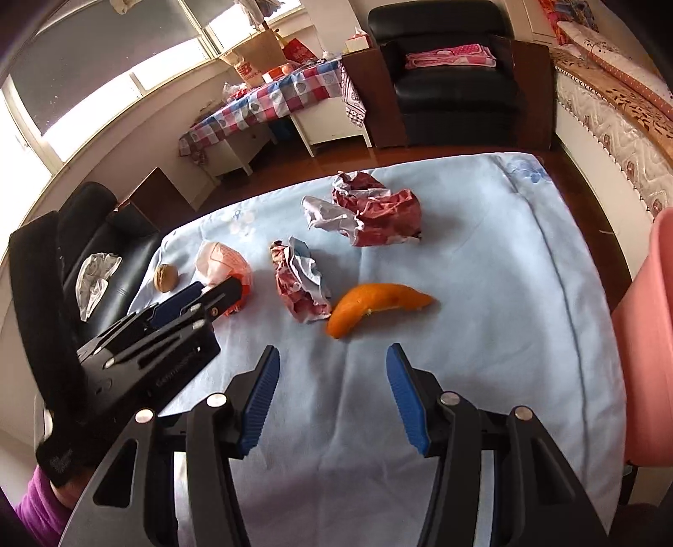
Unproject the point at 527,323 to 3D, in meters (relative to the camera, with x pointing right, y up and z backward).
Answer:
(0.115, -0.023, -0.122)

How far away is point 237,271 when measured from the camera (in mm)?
203

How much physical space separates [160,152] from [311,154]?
106.3 centimetres

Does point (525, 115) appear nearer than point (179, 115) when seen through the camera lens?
Yes

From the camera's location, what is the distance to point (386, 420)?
0.128 m

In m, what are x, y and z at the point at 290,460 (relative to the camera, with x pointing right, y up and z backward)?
(-0.027, -0.107, -0.131)

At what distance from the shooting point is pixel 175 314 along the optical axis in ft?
0.567

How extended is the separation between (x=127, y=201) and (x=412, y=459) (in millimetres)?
1073

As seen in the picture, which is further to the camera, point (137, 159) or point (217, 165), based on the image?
point (217, 165)

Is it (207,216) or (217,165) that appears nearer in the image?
(207,216)

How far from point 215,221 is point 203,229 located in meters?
0.024

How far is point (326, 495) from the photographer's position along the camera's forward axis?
4.41 inches

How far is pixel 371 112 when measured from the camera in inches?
39.30

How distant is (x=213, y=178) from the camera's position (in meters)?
1.748

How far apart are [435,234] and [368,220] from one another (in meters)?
0.054

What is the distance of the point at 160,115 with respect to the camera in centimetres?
118.6

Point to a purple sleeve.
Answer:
(36, 503)

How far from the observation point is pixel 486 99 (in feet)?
2.373
